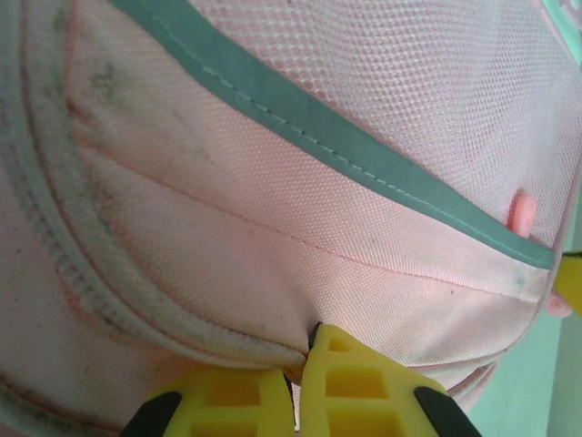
how far left or right do the fingers have to go to be in line with the backpack near (273, 182)
Use centimetres.
left by 0.6 cm
How far off is the backpack near (273, 182) from whoever took this picture?
[A] 1.2 cm
[B] 2.3 cm
[C] 4.4 cm
[D] 8.7 cm
[D] 8.7 cm
